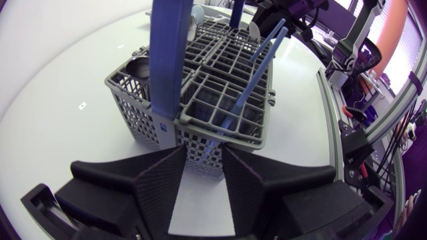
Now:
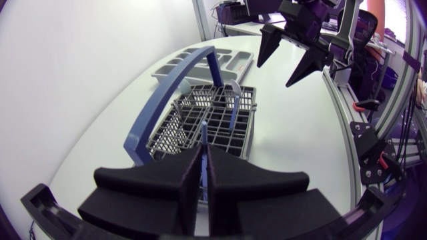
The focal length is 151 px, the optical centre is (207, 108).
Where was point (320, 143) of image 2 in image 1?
[306, 129]
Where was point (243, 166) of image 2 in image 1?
on the gripper
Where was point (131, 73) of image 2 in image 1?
[123, 10]
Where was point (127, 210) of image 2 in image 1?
on the gripper
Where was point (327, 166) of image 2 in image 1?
[310, 153]
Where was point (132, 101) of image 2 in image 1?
[115, 34]
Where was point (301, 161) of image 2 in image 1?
[285, 138]
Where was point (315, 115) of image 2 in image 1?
[304, 101]
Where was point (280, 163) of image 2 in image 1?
hidden
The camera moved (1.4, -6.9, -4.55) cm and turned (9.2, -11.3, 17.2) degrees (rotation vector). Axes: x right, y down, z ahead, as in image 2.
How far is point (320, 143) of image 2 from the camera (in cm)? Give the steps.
Same point in image 1: (306, 129)
Lens distortion: too large to triangulate
Estimated depth ≈ 26.9 cm
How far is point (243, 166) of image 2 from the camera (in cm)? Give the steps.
Same point in image 1: it moves with the camera, so can't triangulate
Estimated depth ≈ 6.2 cm
